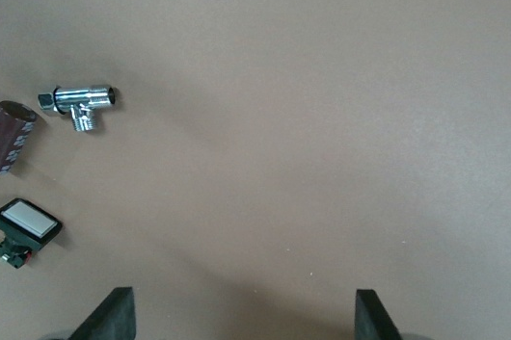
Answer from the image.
shift to point the jaws at the dark maroon cylinder: left: 20.3 cm, up: 9.1 cm
fingers-to-small fitting vertical offset, tool frame: up: 10.5 cm
the dark maroon cylinder distance to camera: 30.9 cm
fingertips to the small fitting along approach axis: 15.6 cm
